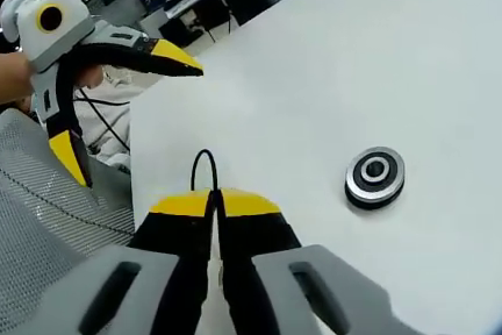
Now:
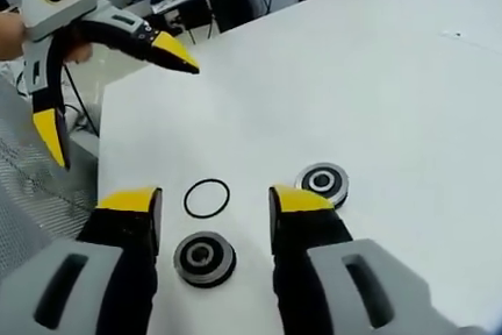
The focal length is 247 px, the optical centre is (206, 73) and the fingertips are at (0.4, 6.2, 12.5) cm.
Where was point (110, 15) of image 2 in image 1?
[109, 34]
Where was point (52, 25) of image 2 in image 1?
[54, 53]
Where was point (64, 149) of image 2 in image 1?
[85, 170]
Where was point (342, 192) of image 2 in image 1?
[399, 179]
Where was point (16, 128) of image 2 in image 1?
[39, 158]
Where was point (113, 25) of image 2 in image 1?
[112, 43]
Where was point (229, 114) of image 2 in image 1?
[258, 110]
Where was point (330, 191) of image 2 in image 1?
[386, 180]
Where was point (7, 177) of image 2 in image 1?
[33, 209]
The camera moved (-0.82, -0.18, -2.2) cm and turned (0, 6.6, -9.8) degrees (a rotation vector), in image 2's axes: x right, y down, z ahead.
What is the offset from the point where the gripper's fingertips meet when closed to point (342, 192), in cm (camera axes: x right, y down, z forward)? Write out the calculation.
In image 1: (399, 179)
Lens distortion: too large to triangulate
Estimated depth ≈ 14.2 cm
Right of the camera ≈ 9.7 cm
Down from the camera ≈ 8.5 cm
Offset = (right, down, depth) - fingertips = (9.7, 8.5, 14.2) - (0.4, 6.2, 12.5) = (9.3, 2.3, 1.7) cm
Would the fingertips close on that exact spot? no
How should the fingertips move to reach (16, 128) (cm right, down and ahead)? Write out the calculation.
In image 1: (39, 158)
Lens distortion: too large to triangulate
Estimated depth ≈ 21.8 cm
Right of the camera ≈ -21.9 cm
Down from the camera ≈ 6.4 cm
Offset = (right, down, depth) - fingertips = (-21.9, 6.4, 21.8) - (0.4, 6.2, 12.5) = (-22.3, 0.2, 9.3) cm
Would the fingertips close on that exact spot? no
